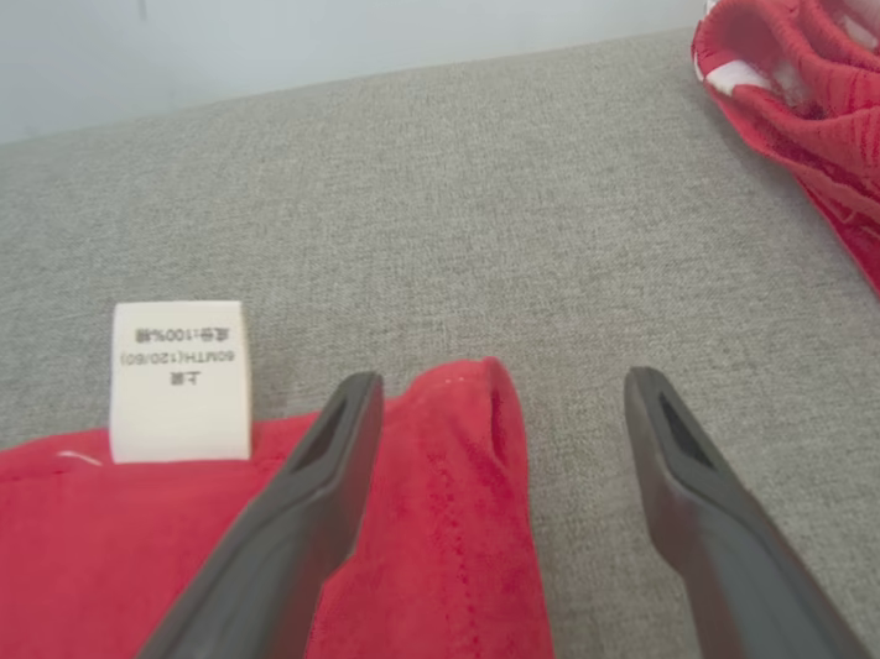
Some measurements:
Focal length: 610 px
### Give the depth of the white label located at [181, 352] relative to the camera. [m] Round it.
0.12

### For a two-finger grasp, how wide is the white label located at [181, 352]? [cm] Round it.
3

